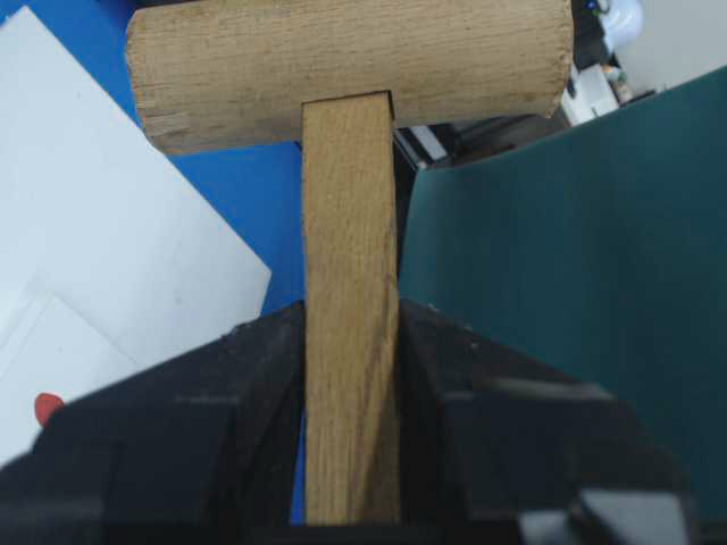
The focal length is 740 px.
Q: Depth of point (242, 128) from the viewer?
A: It's about 0.157 metres away.
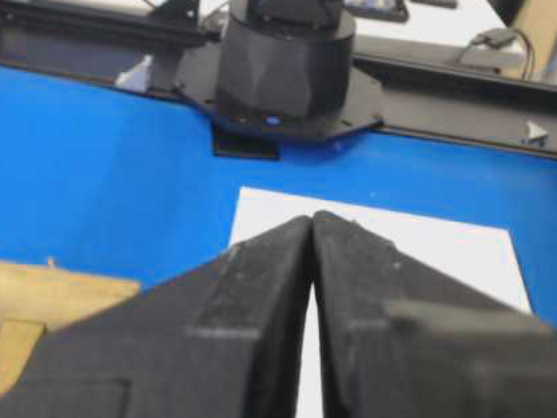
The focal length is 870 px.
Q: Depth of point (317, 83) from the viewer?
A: It's about 0.674 metres away.
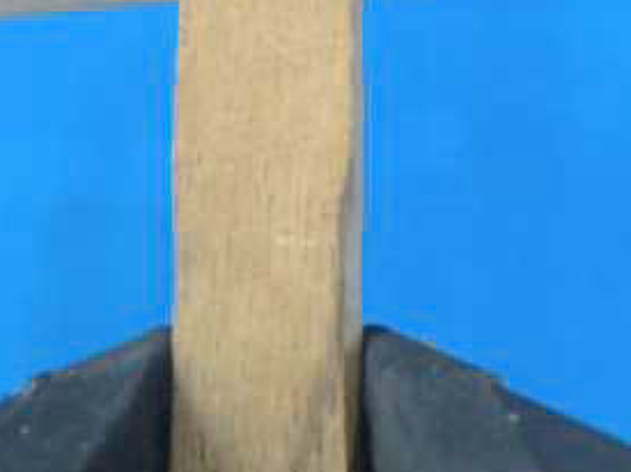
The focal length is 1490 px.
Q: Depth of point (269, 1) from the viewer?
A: It's about 0.145 metres away.
